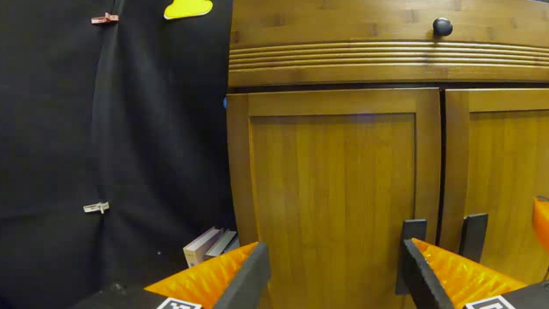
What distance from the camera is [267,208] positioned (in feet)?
1.226

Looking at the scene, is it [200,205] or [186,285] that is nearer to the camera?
[186,285]

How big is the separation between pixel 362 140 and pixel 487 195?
19.7 centimetres

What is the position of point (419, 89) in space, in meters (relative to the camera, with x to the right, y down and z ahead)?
(0.174, -0.087, 0.294)

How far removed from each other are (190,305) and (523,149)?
40.8cm

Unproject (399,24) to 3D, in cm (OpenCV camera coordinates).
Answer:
(15.3, -18.5, 28.8)

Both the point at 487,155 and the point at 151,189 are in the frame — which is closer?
the point at 487,155

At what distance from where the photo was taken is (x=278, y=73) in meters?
0.337

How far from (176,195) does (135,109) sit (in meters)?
0.342

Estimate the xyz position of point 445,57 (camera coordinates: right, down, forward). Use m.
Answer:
(0.210, -0.133, 0.277)

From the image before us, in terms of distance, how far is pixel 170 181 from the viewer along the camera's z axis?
877 mm

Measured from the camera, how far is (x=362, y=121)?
0.322 m

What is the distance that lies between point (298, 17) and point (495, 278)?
36.5cm

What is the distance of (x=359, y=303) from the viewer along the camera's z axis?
14.71 inches

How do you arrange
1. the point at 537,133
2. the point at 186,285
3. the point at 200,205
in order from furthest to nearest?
the point at 200,205 > the point at 537,133 > the point at 186,285

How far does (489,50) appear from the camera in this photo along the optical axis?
0.840 feet

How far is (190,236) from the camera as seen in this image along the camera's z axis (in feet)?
2.970

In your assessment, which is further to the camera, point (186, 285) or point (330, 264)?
point (330, 264)

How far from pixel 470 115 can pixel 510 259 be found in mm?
281

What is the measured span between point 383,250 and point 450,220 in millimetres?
102

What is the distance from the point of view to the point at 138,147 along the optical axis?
87.0 centimetres

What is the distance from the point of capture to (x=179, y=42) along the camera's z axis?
804mm

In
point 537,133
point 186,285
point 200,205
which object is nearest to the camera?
point 186,285
